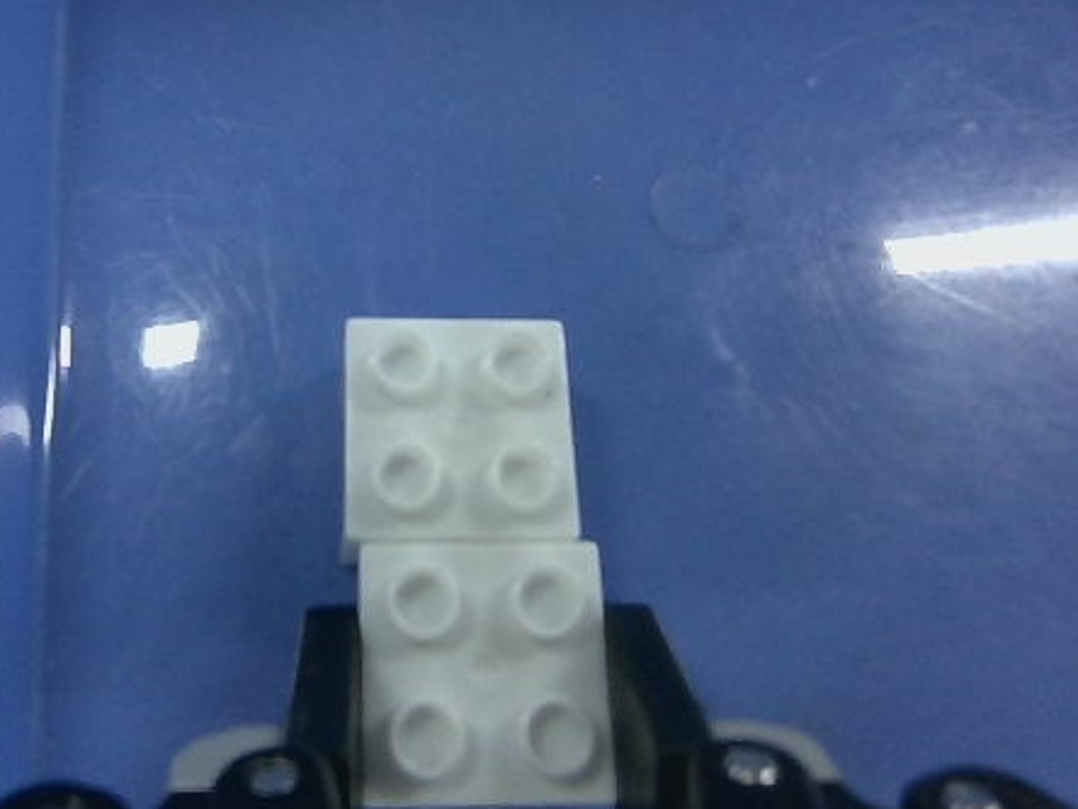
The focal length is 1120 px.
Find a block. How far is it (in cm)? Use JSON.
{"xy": [484, 652], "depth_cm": 14.0}
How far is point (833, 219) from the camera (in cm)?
19.7
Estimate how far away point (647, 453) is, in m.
0.176
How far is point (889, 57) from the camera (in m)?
0.213
